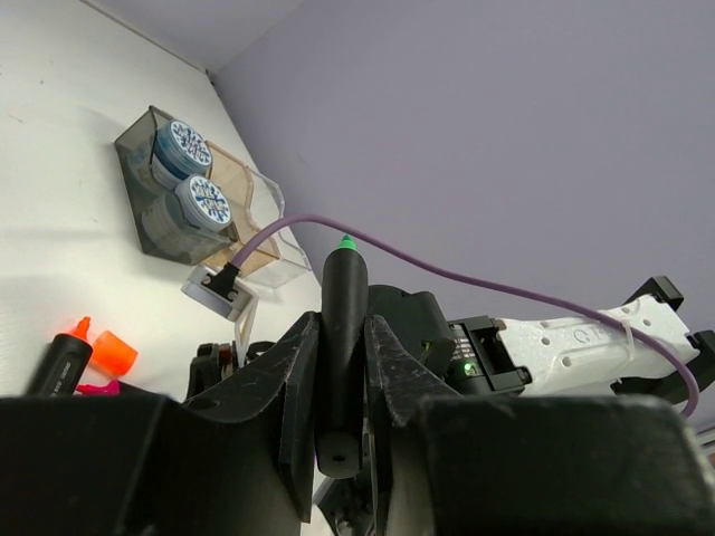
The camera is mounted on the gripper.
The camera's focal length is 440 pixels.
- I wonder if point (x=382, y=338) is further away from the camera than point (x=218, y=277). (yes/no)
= No.
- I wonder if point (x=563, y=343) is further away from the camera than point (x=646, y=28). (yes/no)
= No.
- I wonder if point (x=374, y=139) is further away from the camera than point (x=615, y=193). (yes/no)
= Yes.
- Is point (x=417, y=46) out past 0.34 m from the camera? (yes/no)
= Yes.
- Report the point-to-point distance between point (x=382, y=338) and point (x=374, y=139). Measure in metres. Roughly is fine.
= 0.75
